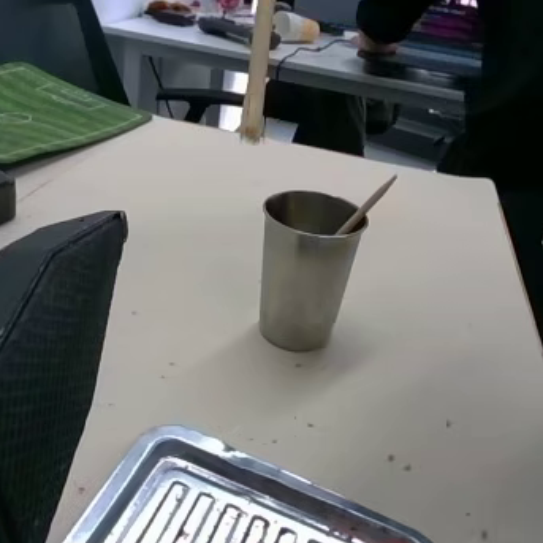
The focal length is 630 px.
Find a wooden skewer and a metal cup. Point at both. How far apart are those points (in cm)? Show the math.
Wooden skewer: pixel (349, 227), depth ≈ 37.3 cm
Metal cup: pixel (306, 260), depth ≈ 36.3 cm
Offset across the image ≈ 3.2 cm
Depth offset = 37.3 − 36.3 = 1.0 cm
Total distance = √(offset across the image² + depth offset²) = √(3.2² + 1.0²) = 3.4 cm
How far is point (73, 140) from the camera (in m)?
0.65
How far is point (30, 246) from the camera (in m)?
0.08
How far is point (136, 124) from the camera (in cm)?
74.0
